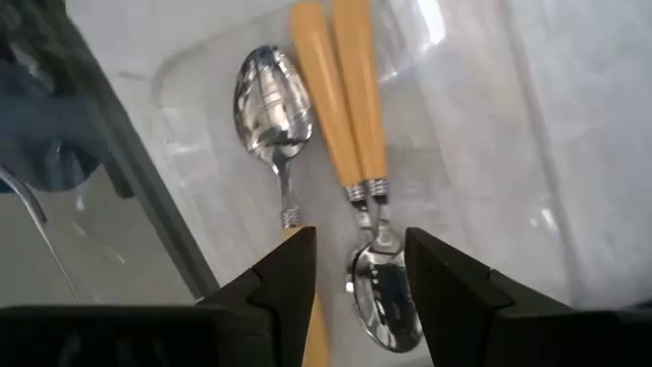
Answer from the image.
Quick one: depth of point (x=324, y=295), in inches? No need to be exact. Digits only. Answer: 8
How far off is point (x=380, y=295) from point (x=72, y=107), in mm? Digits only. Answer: 210
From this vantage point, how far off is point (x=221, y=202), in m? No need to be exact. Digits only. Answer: 0.20
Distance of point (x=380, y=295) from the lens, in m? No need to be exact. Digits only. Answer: 0.18
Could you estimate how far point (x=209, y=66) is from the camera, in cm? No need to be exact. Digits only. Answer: 19
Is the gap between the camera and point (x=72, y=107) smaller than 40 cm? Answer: yes
